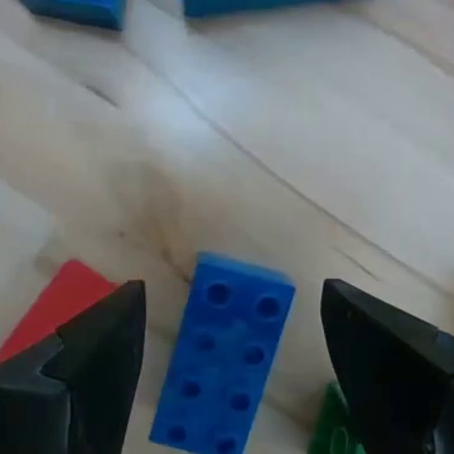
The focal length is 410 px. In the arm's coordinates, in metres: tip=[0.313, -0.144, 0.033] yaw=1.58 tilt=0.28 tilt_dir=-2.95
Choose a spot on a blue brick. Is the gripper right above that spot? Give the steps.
Blue brick: at (226, 360)
Spot straight below the gripper: (229, 282)
Gap right in the image ≈ -0.001 m
Gap up in the image ≈ -0.026 m
Image right, in the arm's axes = (cos(yaw), sin(yaw)) = (cos(1.58), sin(1.58)) = (-0.009, 1.000)
Image up, in the arm's axes = (-sin(yaw), cos(yaw)) = (-1.000, -0.009)
Move = gap right × image right + gap up × image up = -0.001 × (-0.009, 1.000) + (-0.026) × (-1.000, -0.009) = (0.026, -0.001) m
New position = tip + move = (0.313, -0.144) + (0.026, -0.001) = (0.339, -0.145) m
Distance to move = √(0.026² + (-0.001)²) = 0.026 m
Lined up (within 0.02 m)? 0.026 ≥ 0.02, so no
